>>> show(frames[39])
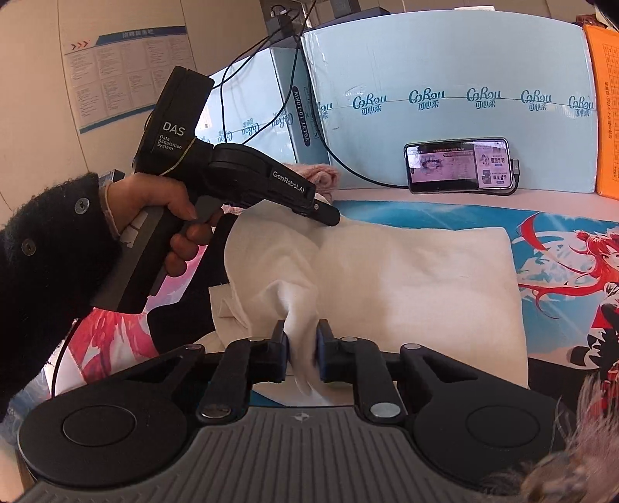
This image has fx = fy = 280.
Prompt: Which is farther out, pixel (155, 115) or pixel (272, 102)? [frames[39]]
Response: Pixel (272, 102).

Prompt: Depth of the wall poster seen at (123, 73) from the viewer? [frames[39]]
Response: 1582 millimeters.

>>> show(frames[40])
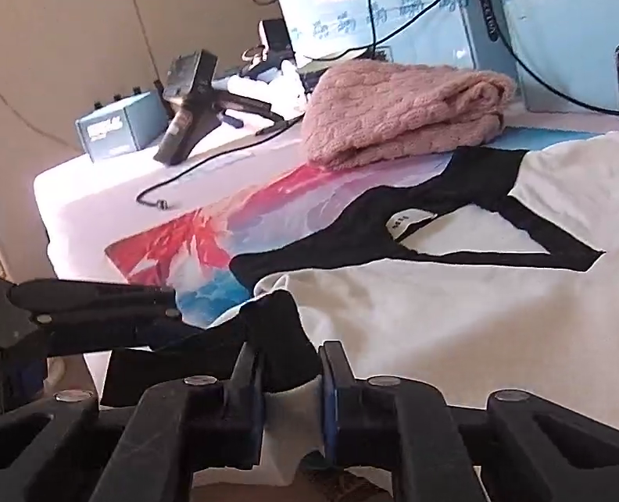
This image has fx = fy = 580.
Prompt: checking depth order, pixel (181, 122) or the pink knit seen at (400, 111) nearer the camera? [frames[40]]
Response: The pink knit seen at (400, 111).

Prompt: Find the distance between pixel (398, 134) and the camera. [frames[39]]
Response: 389 millimeters.

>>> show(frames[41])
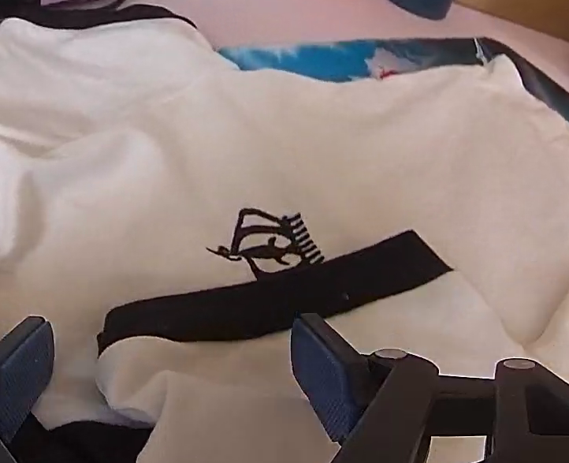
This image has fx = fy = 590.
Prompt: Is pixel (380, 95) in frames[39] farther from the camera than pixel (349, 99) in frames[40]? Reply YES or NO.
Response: NO.

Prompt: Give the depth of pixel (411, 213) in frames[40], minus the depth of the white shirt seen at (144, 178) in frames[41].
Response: 203 millimeters.

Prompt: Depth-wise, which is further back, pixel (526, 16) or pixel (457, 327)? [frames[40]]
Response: Pixel (526, 16).

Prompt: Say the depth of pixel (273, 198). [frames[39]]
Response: 198 millimeters.

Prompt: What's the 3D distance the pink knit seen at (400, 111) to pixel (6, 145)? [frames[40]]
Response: 1944 millimeters.

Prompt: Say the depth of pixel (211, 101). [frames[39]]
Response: 543 millimeters.

